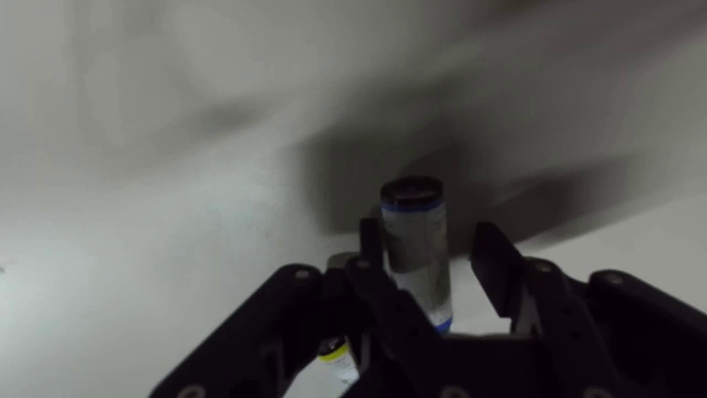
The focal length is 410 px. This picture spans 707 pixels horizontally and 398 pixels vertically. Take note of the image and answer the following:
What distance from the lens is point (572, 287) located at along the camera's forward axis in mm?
123

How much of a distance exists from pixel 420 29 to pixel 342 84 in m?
0.03

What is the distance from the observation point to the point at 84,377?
20.0cm

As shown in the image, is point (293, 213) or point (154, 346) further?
point (154, 346)

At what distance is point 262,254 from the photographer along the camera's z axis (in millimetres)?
178

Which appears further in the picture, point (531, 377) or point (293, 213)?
point (293, 213)

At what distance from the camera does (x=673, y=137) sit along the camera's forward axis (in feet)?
0.53

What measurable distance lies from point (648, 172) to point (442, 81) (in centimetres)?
9.5

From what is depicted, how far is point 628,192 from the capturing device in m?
0.17

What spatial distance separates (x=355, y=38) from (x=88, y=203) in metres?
0.13

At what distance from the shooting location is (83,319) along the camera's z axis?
188mm

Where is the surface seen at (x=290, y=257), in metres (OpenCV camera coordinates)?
(-0.029, 0.025, 0.179)

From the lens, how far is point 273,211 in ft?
0.56

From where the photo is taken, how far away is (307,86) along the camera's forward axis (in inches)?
6.04

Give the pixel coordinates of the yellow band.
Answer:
[335,353]

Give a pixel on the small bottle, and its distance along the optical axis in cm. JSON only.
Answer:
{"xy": [417, 240], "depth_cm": 15.3}

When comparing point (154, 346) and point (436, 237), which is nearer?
point (436, 237)

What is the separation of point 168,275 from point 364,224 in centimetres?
9.3

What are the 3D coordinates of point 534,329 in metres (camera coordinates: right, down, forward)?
(0.044, 0.031, 0.099)
